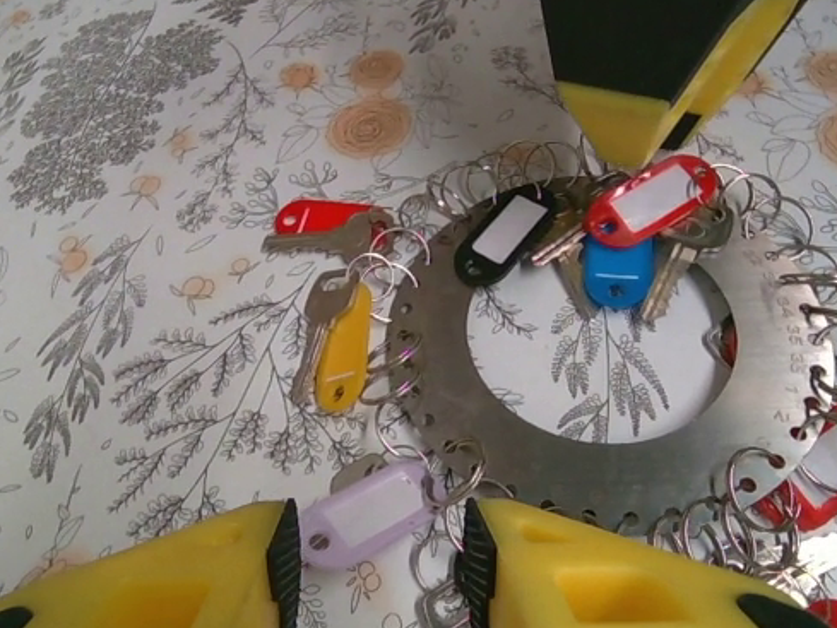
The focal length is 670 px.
Does a tool sliding straight from the black tag located at (507, 236) to the lilac tag located at (365, 512) move toward the image's right edge?
A. yes
B. no
-> B.
If the camera rolled a half turn around its lens axis, which side of the image would the red tag located at (651, 201) be on, left or right?
A. right
B. left
-> B.
To make the lilac tag located at (365, 512) bump the black tag located at (507, 236) by a sideways shove, should the shove go leftward or rightward, as the camera sees it?
A. leftward
B. rightward
-> B.
If columns are counted from the image's right edge, is the blue key located at (615, 274)'s column number minus the red key located at (315, 221)'s negative or positive?
A. positive
B. negative
-> B.
In a horizontally flipped copy of this photo, which side would the red key located at (315, 221) be on compared with the blue key located at (615, 274), left or right?
A. right
B. left
-> A.
